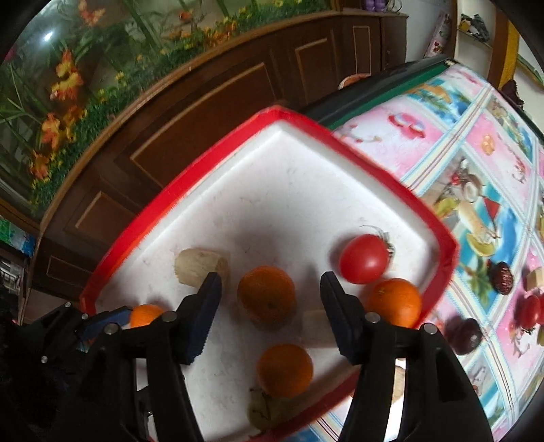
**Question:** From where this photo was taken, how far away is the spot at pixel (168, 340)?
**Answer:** Looks like 6.0cm.

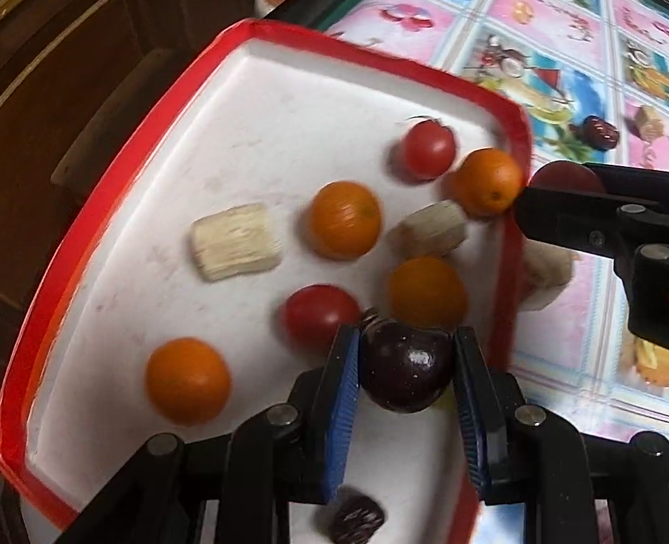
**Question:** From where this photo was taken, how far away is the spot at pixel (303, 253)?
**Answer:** Looks like 19.2cm.

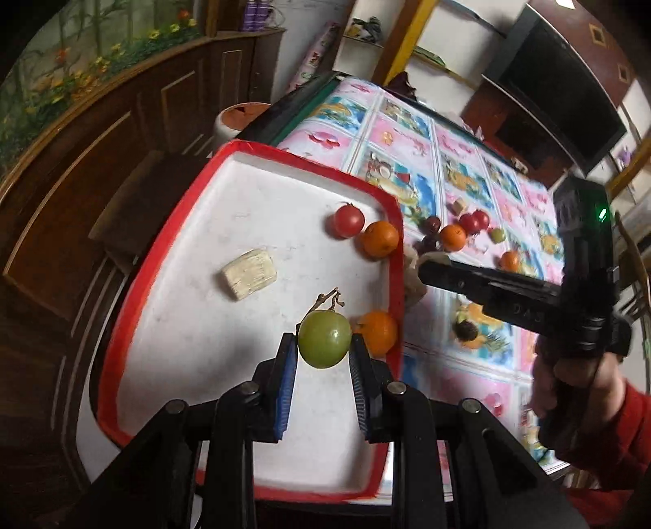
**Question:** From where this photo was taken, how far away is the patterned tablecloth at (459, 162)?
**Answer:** Looks like 42.9cm.

